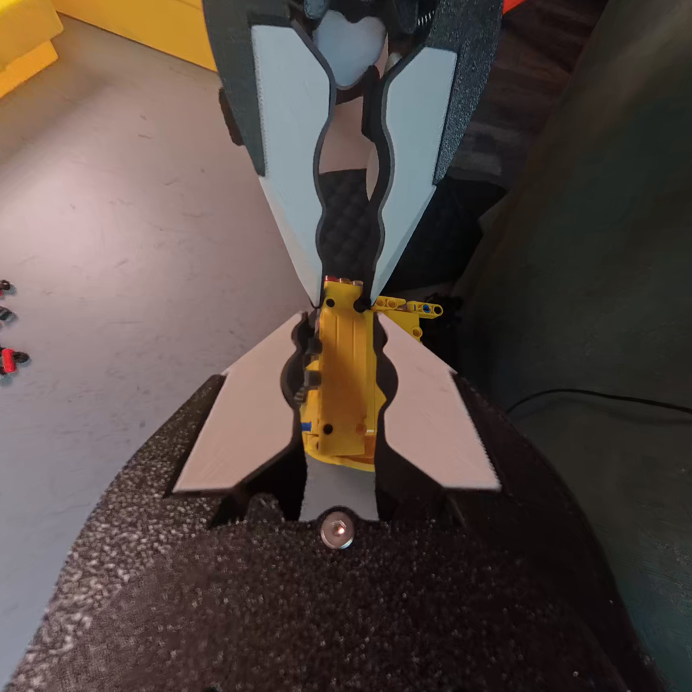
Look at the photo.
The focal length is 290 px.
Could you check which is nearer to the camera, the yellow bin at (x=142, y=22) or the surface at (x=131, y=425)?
The surface at (x=131, y=425) is nearer.
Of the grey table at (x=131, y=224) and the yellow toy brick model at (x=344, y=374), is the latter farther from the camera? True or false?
false
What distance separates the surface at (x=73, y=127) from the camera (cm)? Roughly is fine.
Its depth is about 25cm.
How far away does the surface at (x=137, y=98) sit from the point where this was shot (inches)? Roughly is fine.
About 11in.
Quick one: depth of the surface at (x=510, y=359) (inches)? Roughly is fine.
It's roughly 8in from the lens.
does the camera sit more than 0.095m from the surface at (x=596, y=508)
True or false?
true
